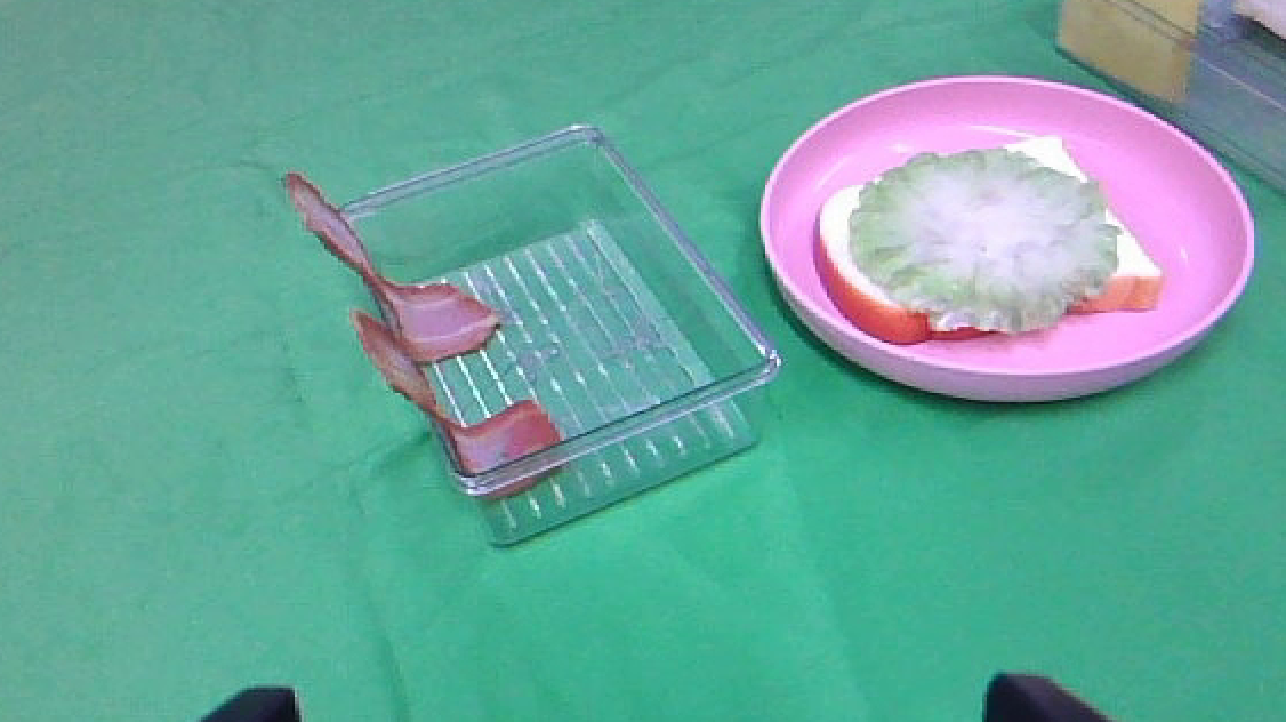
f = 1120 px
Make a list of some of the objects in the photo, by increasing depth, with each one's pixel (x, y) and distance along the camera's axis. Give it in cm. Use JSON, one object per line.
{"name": "bread slice", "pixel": [1136, 282], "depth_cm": 48.5}
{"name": "clear plastic container", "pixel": [645, 364], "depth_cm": 50.3}
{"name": "pink plate", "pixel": [1166, 186], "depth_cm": 52.9}

